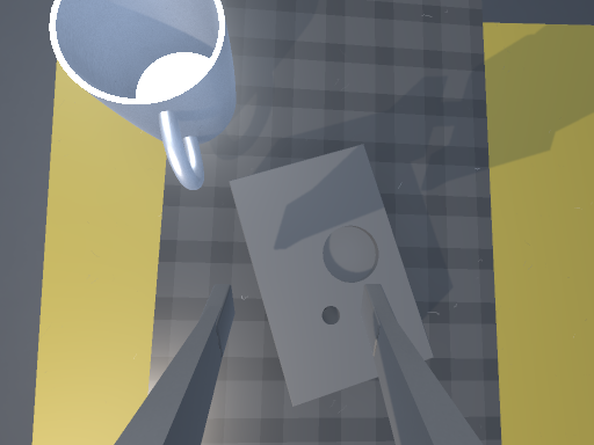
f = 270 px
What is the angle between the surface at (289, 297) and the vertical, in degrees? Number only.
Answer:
90
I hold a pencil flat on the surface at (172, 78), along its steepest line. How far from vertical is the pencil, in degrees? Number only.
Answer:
90
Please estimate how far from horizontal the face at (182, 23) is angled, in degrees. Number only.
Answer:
85
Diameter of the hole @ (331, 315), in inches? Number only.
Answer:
0.4
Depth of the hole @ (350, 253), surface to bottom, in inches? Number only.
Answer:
0.2
